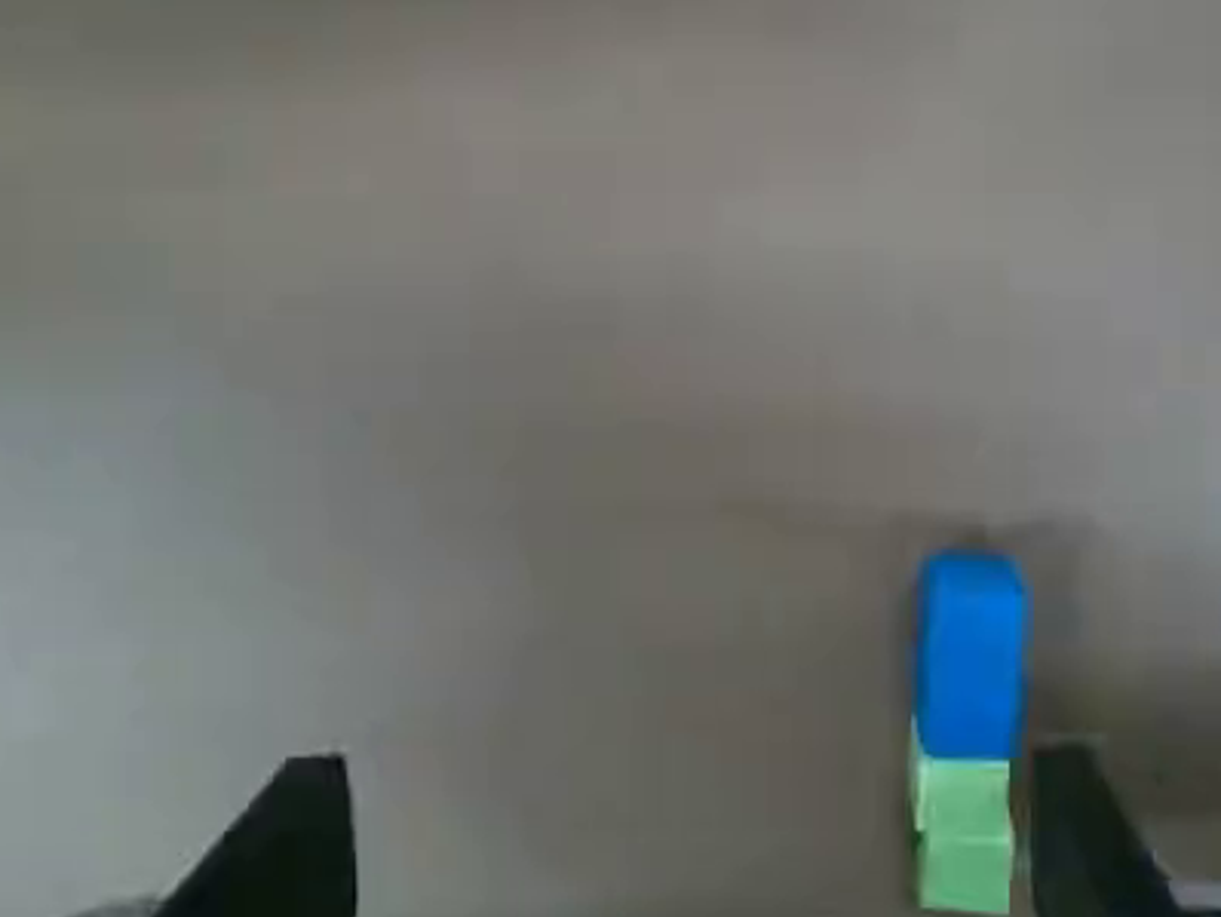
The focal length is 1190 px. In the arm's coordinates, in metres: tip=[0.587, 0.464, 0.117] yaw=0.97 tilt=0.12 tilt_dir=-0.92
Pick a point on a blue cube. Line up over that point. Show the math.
Blue cube: pixel (964, 654)
Spot straight below the gripper: (749, 481)
Error right in the picture ≈ 0.045 m
Error up in the picture ≈ -0.027 m
Picture right, in the arm's axes = (cos(yaw), sin(yaw)) = (cos(0.97), sin(0.97)) = (0.565, 0.825)
Picture up, in the arm's axes = (-sin(yaw), cos(yaw)) = (-0.825, 0.565)
Move = error right × picture right + error up × picture up = 0.045 × (0.565, 0.825) + (-0.027) × (-0.825, 0.565) = (0.048, 0.022) m
New position = tip + move = (0.587, 0.464) + (0.048, 0.022) = (0.635, 0.486) m
Distance to move = √(0.048² + 0.022²) = 0.053 m
Lined up to begin with (within 0.02 m)? 0.053 ≥ 0.02, so no
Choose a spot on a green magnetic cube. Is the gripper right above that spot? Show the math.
Green magnetic cube: pixel (964, 869)
Spot straight below the gripper: (749, 481)
Error right in the picture ≈ 0.047 m
Error up in the picture ≈ -0.081 m
Picture right, in the arm's axes = (cos(yaw), sin(yaw)) = (cos(0.97), sin(0.97)) = (0.565, 0.825)
Picture up, in the arm's axes = (-sin(yaw), cos(yaw)) = (-0.825, 0.565)
Move = error right × picture right + error up × picture up = 0.047 × (0.565, 0.825) + (-0.081) × (-0.825, 0.565) = (0.093, -0.007) m
New position = tip + move = (0.587, 0.464) + (0.093, -0.007) = (0.680, 0.457) m
Distance to move = √(0.093² + (-0.007)²) = 0.093 m
Lined up (within 0.02 m)? 0.093 ≥ 0.02, so no
